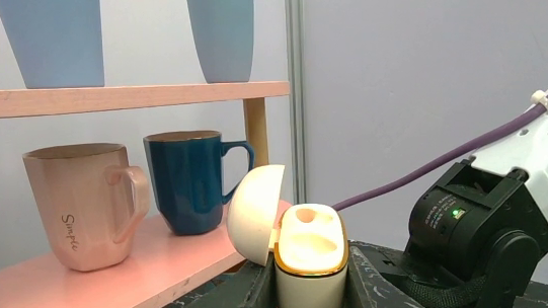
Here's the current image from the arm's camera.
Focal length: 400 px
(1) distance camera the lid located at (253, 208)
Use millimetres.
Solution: 110 millimetres.
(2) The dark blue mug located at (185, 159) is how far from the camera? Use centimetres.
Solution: 41.6 centimetres.
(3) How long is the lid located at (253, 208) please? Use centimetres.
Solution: 2.9 centimetres.
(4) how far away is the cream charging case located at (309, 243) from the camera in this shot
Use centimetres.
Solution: 11.8 centimetres.
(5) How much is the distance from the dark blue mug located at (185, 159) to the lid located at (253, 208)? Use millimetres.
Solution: 332 millimetres.
